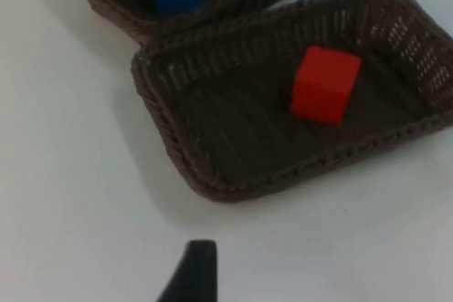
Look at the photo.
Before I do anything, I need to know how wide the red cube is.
Looks like 4.9 centimeters.
